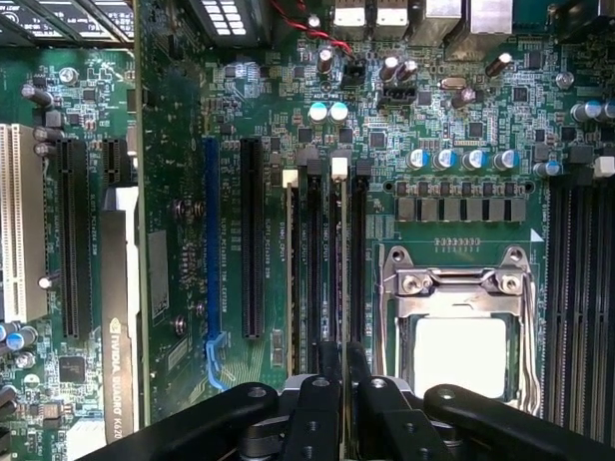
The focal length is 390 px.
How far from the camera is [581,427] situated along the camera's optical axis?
0.609 ft

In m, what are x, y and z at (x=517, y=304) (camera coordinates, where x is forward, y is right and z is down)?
(0.181, 0.098, 0.035)

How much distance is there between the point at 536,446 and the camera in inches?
3.07

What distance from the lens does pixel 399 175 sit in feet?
0.597

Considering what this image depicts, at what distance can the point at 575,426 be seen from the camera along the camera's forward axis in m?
0.186

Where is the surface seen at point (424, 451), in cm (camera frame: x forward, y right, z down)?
(7.4, 2.2, 4.2)

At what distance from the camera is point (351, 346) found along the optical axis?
0.148 m

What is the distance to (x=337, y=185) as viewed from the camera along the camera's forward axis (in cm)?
17.5

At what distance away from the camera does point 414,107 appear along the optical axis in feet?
0.594

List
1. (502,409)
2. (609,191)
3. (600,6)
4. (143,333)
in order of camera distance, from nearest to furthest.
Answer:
(502,409) → (143,333) → (600,6) → (609,191)

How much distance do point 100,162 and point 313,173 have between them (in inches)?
3.97

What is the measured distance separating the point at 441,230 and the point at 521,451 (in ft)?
0.372

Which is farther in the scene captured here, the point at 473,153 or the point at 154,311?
the point at 473,153

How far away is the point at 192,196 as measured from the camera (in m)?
0.154

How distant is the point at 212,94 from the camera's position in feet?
0.594

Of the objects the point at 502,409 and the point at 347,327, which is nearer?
the point at 502,409

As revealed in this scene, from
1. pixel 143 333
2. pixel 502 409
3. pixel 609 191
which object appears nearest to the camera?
pixel 502 409

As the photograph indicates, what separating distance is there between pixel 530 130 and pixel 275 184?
0.122 meters

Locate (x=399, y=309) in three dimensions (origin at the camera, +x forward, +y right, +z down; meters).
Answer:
(0.179, 0.042, 0.036)

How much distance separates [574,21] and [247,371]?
0.216 meters

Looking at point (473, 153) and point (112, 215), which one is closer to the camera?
point (112, 215)

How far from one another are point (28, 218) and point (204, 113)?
0.089 metres

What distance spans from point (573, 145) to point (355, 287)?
12.3 centimetres
